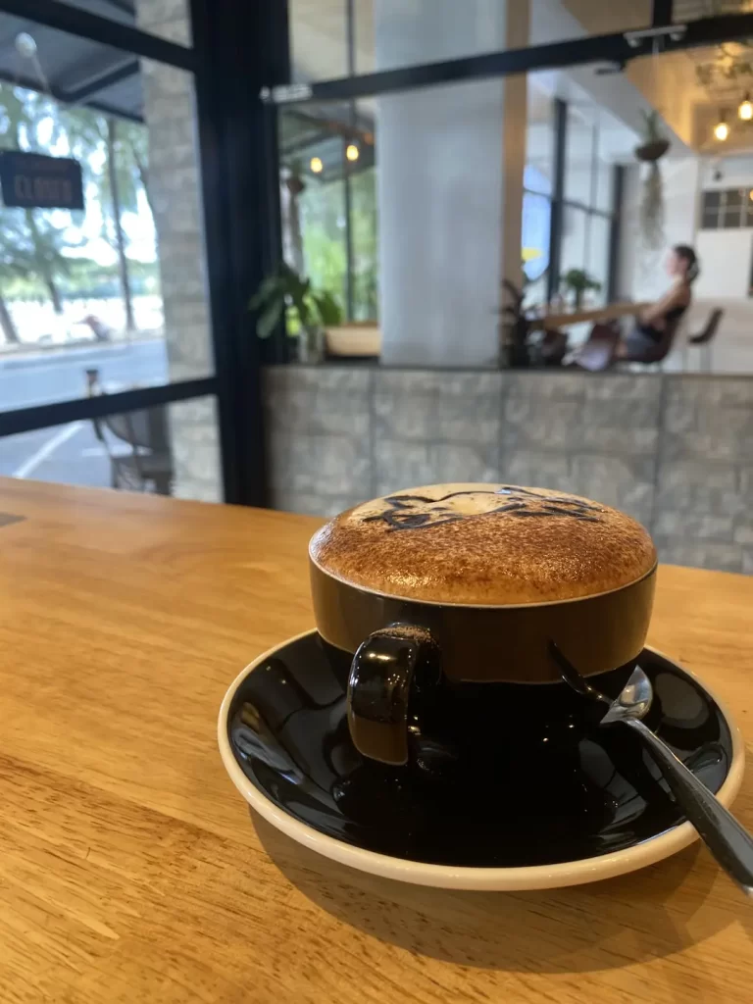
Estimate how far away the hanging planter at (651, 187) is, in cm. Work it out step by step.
Edge pixels: (657, 115), (645, 243)
Real size ≈ 35.6 cm
Size in the image = sqrt((657 - 645)^2 + (243 - 115)^2) = 129 px
Focal length ≈ 770 px
Depth = focal length * real size / size in the image = 770 * 35.6 / 129 = 212.5 cm
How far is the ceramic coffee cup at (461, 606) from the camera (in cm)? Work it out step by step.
Edge pixels: (312, 604), (654, 604)
Real size ≈ 13.5 cm
Size in the image = 654 - 312 = 342 px
Depth = focal length * real size / size in the image = 770 * 13.5 / 342 = 30.4 cm
